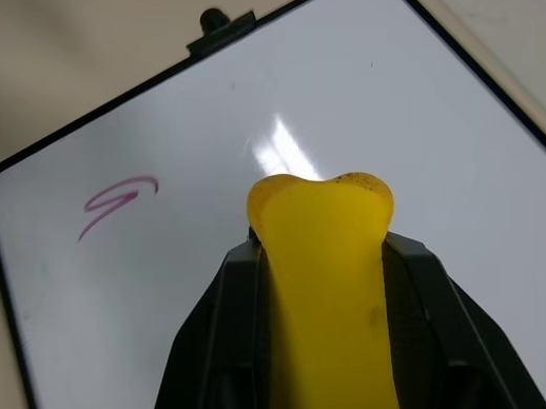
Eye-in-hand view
Input: Is it the case that point [363, 105] is closer to the camera than the eraser at [327, 276]?
Output: no
Input: How far from the camera would you say point [394, 51] is?
Output: 0.167 metres
Input: How far back from the lens is point [487, 342]?
Output: 0.064 metres
Input: What's nearer the camera in this picture, point [113, 246] or point [189, 358]?
Output: point [189, 358]
Input: How far would I have to move to get from the eraser at [327, 276] to point [420, 78] in a straight line?
Output: 0.108 metres
